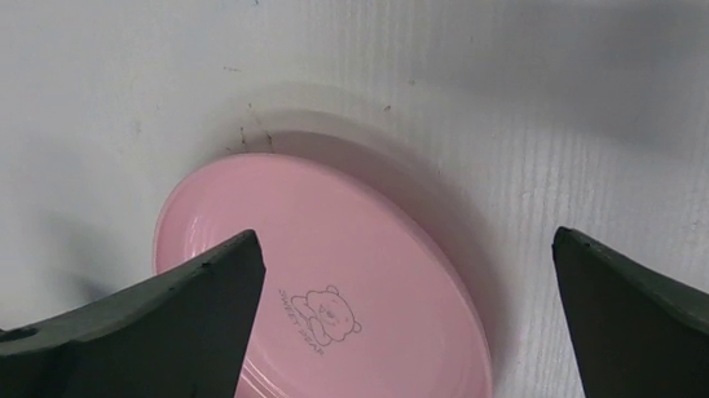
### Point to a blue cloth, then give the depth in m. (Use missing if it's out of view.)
missing

### Point to a glossy pink plate, then give the depth in m. (Use missing if it's out of view.)
[349, 328], 0.268 meters

